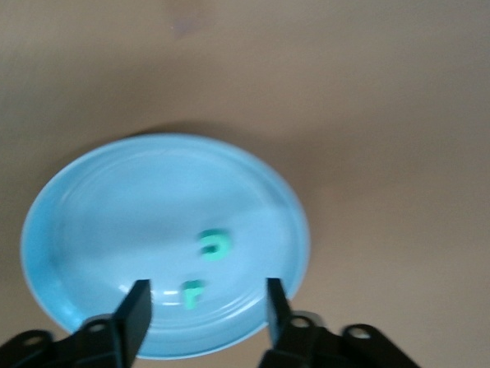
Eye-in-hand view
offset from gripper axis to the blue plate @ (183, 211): 23 mm to the left, then 29 mm up
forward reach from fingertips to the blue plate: 69 mm
